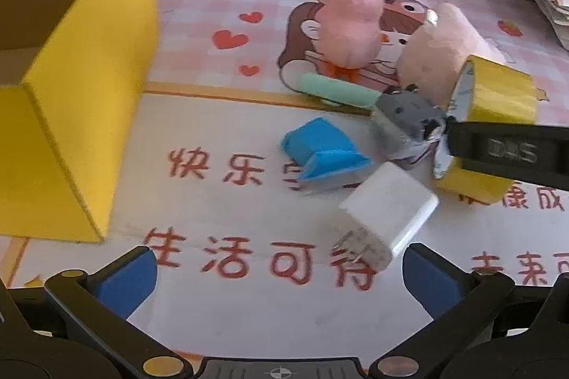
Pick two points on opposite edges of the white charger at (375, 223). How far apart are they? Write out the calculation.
Physical size ~ 5.7 cm
Edge pixels: (355, 253), (410, 175)
Apparent size = sqrt((410 - 355)**2 + (253 - 175)**2) = 95 px
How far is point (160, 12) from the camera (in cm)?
38.9
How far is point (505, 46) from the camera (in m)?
0.41
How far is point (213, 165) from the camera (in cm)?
26.2
